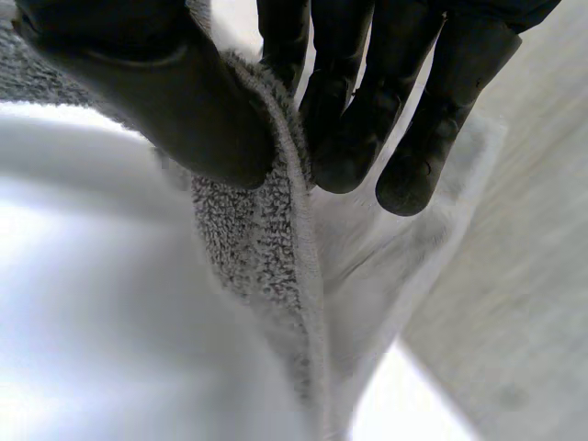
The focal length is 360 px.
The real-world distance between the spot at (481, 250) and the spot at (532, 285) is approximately 3 inches.
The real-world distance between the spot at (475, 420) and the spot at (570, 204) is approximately 12 inches.
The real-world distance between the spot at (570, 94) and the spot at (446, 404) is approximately 17 inches.
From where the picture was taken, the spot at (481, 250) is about 19 inches away.
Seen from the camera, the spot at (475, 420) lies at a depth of 18 inches.
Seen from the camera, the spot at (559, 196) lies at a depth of 18 inches.
